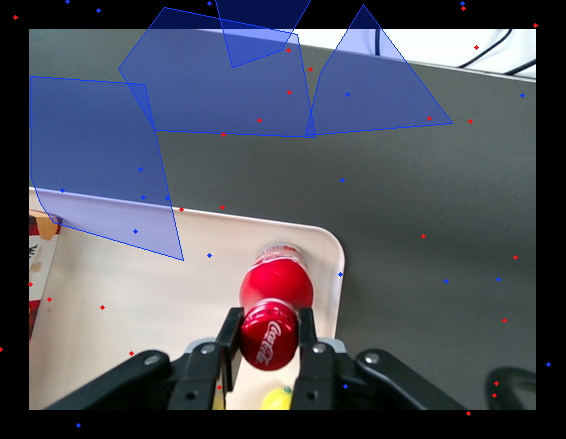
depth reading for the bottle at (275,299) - 14.8 centimetres.
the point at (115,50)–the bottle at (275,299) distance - 35.3 centimetres.
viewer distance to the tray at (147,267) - 32.8 centimetres.
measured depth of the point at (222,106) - 33.3 centimetres.
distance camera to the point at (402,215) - 32.1 centimetres.
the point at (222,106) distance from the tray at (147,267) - 19.2 centimetres.
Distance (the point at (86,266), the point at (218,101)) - 23.1 centimetres.
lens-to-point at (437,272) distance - 31.7 centimetres.
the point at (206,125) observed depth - 33.2 centimetres.
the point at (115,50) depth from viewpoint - 34.0 centimetres.
